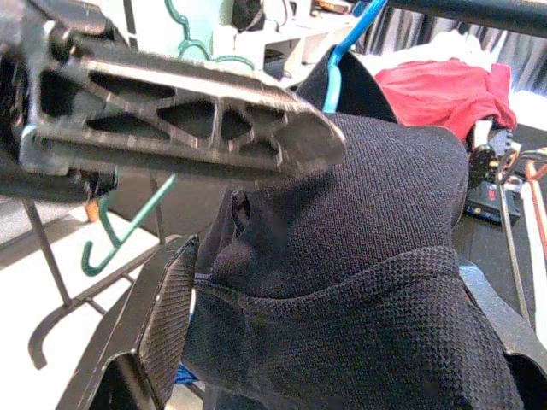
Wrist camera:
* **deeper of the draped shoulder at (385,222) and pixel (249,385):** pixel (249,385)
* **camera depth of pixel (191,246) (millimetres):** 98
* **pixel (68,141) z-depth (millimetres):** 75
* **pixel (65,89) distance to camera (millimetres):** 74
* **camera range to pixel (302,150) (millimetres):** 87
